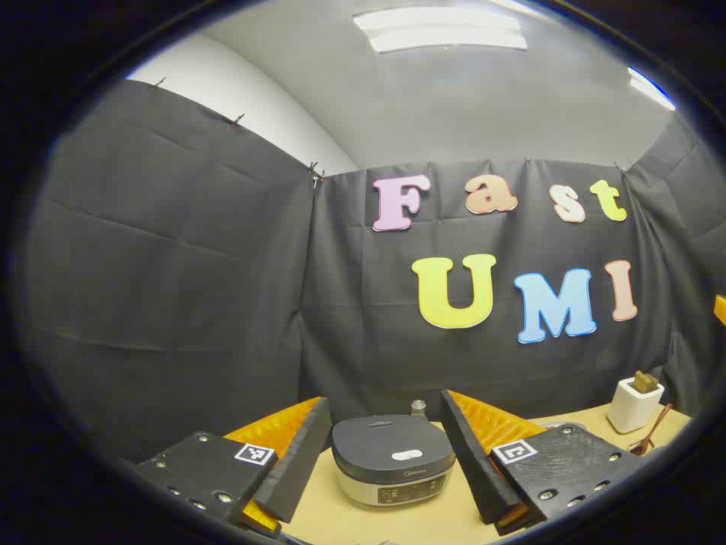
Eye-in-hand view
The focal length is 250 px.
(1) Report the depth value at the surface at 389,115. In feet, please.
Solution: 6.9
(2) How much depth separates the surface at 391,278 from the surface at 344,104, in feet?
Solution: 3.1
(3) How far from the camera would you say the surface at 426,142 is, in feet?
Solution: 8.1
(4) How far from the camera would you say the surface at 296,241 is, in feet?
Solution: 3.9
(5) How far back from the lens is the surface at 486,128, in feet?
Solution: 6.4
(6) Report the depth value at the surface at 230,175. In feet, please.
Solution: 2.8
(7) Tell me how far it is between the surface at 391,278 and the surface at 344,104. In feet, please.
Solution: 7.5
